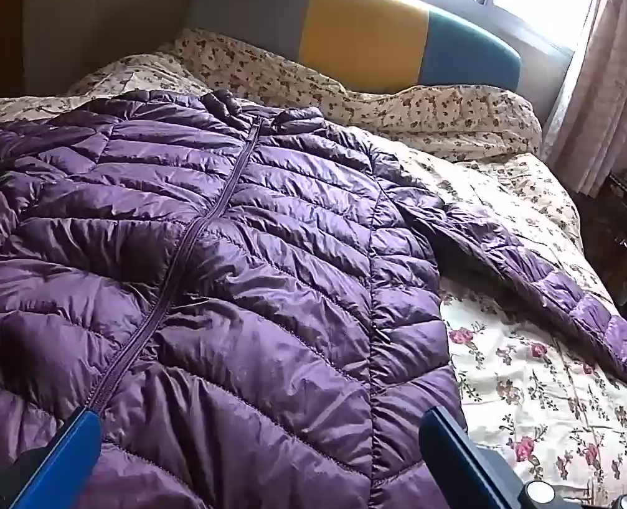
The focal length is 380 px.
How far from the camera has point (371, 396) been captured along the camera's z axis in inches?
9.44

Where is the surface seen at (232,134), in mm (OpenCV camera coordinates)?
(-103, -162, 490)

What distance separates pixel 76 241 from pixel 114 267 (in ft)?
0.12

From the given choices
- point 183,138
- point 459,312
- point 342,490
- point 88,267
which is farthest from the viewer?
point 183,138

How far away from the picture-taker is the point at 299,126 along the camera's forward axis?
525 mm

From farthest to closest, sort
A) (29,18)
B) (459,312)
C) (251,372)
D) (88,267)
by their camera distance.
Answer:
(29,18) → (459,312) → (88,267) → (251,372)

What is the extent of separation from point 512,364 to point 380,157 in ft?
1.04

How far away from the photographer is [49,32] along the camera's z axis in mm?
1219

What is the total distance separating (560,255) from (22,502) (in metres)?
0.69

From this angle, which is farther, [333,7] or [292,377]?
[333,7]

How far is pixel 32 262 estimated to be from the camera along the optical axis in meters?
0.21

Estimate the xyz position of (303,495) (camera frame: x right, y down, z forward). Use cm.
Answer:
(-0.1, 12.0, 16.6)

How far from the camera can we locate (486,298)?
415 millimetres

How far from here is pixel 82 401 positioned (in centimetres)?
15.7

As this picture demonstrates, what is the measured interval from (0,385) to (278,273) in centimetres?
20.3

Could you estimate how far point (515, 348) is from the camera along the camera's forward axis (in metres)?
0.35

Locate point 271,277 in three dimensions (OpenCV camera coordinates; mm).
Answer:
(-30, 16, 271)

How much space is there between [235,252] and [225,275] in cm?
2.5

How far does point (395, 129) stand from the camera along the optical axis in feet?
3.64

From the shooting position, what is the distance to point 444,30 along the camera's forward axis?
103.3cm

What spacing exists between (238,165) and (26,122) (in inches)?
12.51

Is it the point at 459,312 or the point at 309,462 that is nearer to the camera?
the point at 309,462

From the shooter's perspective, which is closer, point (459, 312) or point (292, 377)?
point (292, 377)
